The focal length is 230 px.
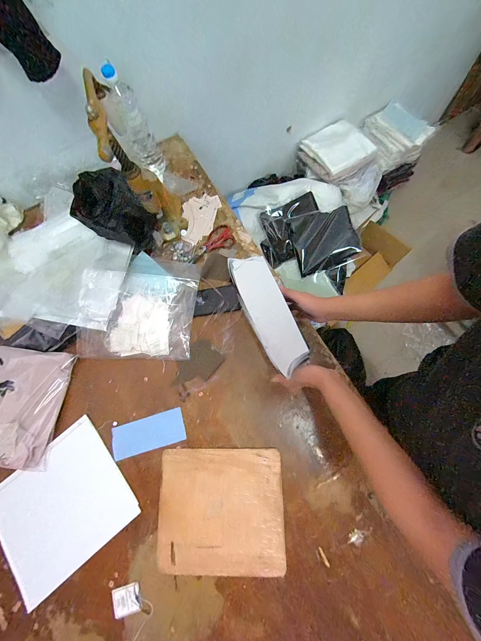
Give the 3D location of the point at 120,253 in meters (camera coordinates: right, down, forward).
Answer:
(-0.350, -0.193, 0.690)

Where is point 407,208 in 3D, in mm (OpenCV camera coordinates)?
(1126, -751, 1541)

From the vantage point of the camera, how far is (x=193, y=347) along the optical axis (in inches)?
25.08

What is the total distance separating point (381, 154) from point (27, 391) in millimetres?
1767

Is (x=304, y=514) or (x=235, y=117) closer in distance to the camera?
(x=304, y=514)

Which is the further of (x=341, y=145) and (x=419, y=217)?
(x=419, y=217)

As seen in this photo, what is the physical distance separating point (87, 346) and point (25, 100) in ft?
2.25

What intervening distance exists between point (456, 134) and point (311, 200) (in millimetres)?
1346

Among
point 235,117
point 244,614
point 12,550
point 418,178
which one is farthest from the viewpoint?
point 418,178

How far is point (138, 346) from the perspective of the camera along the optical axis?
63.9cm

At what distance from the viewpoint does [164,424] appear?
1.948 feet

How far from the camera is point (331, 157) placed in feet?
3.91

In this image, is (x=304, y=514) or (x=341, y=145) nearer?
(x=304, y=514)

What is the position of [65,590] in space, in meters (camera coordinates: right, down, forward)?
(-0.395, 0.612, 0.521)

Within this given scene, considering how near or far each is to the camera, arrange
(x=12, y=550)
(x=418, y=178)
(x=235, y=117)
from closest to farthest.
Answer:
(x=12, y=550) → (x=235, y=117) → (x=418, y=178)

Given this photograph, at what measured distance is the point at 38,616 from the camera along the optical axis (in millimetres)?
514

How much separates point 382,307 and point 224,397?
423 mm

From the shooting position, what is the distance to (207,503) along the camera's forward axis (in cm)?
54.0

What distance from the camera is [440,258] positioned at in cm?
160.2

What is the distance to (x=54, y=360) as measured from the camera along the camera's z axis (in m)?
0.65

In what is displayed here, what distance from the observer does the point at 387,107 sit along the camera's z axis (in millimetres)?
1221

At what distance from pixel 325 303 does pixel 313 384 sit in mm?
173

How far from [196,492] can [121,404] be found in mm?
291
